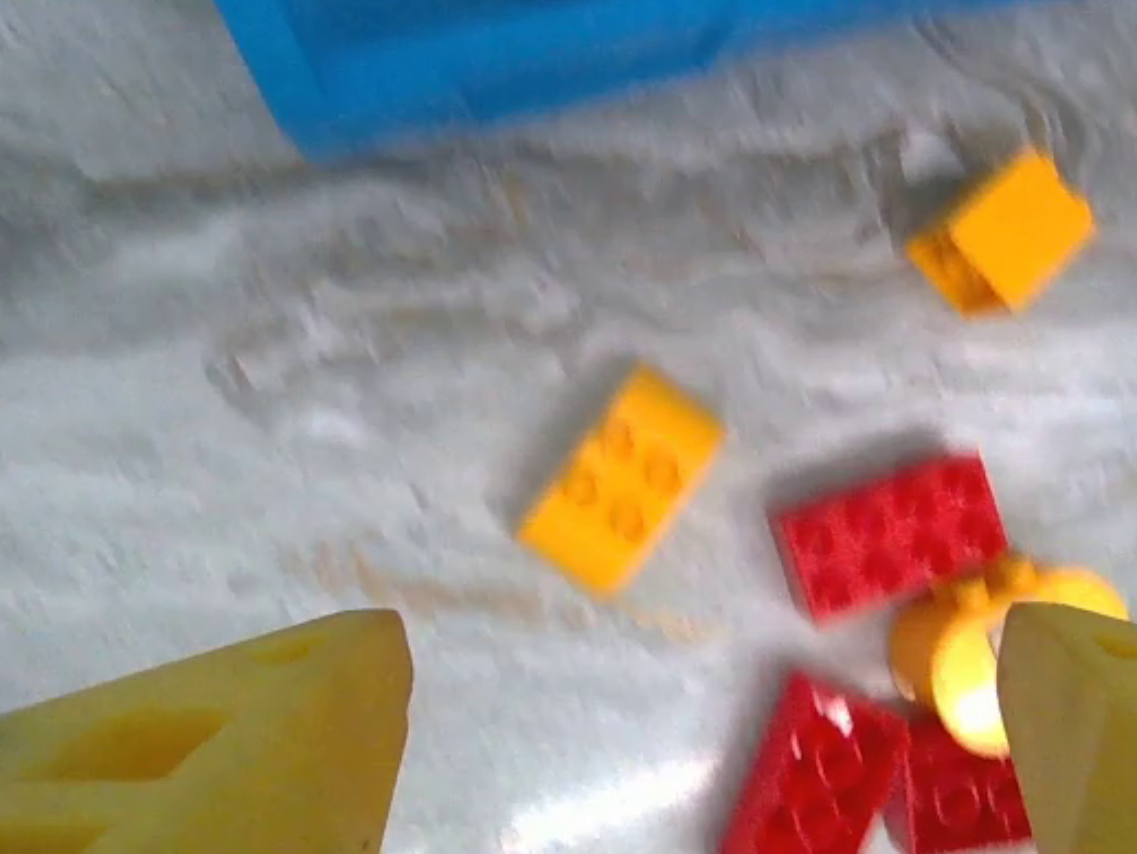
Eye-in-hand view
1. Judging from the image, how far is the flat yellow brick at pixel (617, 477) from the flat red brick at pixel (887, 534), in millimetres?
Around 80 mm, point to point.
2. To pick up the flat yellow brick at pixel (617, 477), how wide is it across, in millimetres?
My estimate is 32 mm.
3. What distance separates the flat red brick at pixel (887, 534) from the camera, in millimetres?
It's roughly 248 mm from the lens.
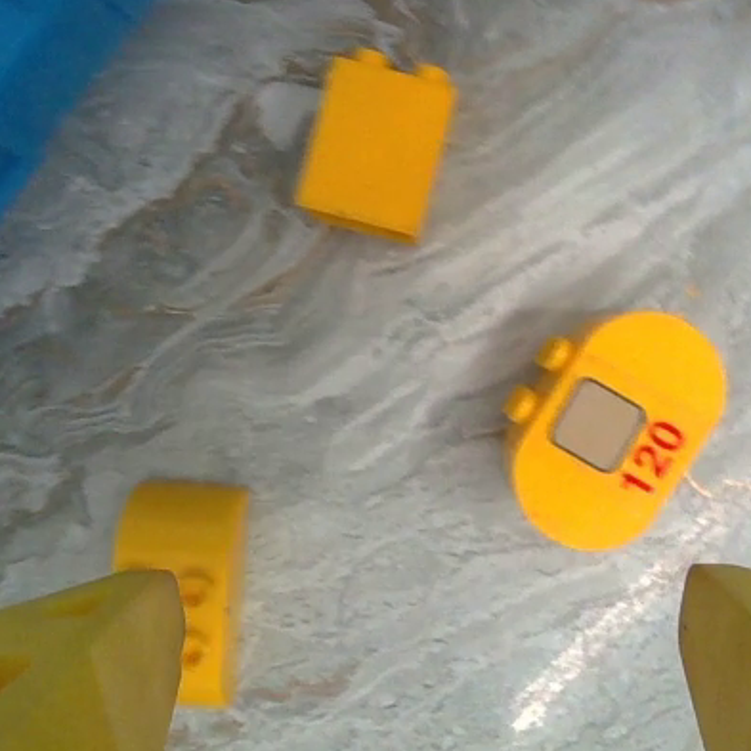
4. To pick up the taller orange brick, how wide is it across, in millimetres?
My estimate is 33 mm.
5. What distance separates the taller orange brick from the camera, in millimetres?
It's roughly 185 mm from the lens.
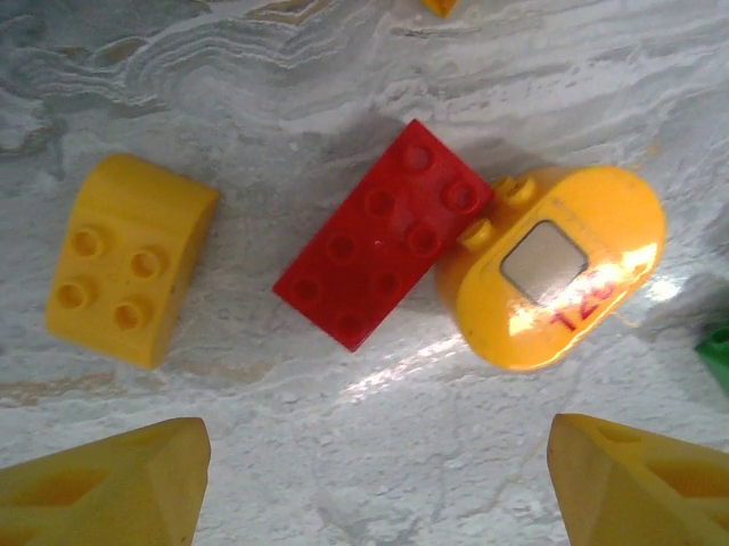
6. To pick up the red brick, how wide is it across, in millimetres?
My estimate is 31 mm.
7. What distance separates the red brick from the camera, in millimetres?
It's roughly 126 mm from the lens.
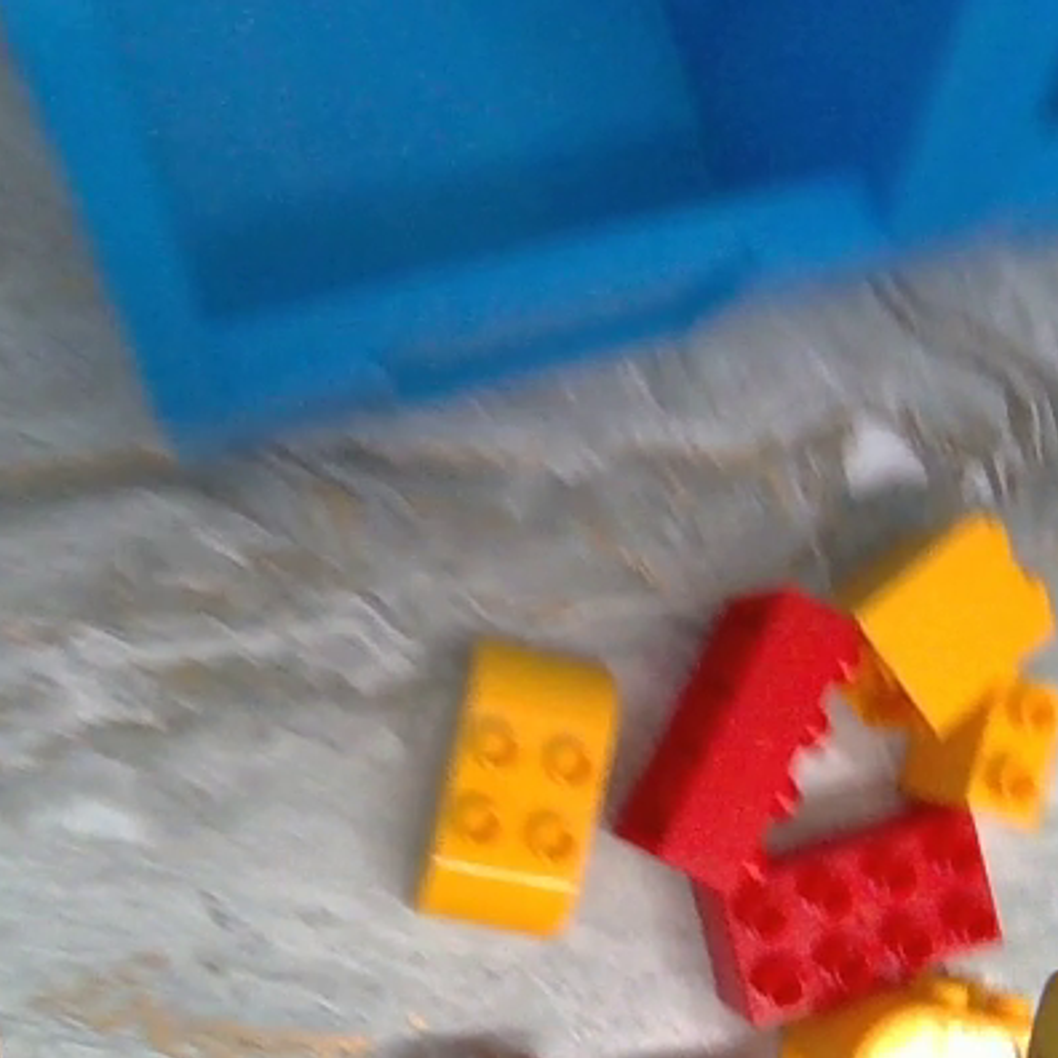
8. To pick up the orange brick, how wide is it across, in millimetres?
My estimate is 35 mm.
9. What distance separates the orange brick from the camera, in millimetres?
It's roughly 220 mm from the lens.
